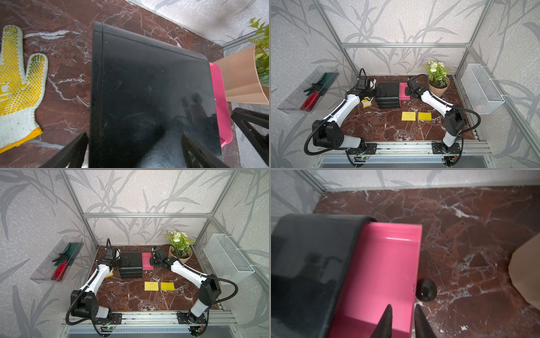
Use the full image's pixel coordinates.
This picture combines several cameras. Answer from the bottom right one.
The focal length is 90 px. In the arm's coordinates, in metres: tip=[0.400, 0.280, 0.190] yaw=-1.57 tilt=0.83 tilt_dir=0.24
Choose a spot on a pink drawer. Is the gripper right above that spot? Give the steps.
Pink drawer: at (381, 272)
Where the gripper would land: (412, 302)
Offset right in the picture ~ -0.050 m
Offset up in the picture ~ 0.044 m
Picture right, in the arm's axes = (cos(yaw), sin(yaw)) = (cos(-1.57), sin(-1.57)) = (0.001, -1.000)
Picture up, in the arm's axes = (-sin(yaw), cos(yaw)) = (1.000, 0.001)
Move = offset right * picture right + offset up * picture up = -0.050 * (0.001, -1.000) + 0.044 * (1.000, 0.001) = (0.044, 0.050) m
Target = tip + move = (0.400, 0.280) + (0.044, 0.050) = (0.444, 0.330) m
Distance to move = sqrt(0.044**2 + 0.050**2) = 0.067 m
Lined up (within 0.02 m)? 0.067 >= 0.02, so no
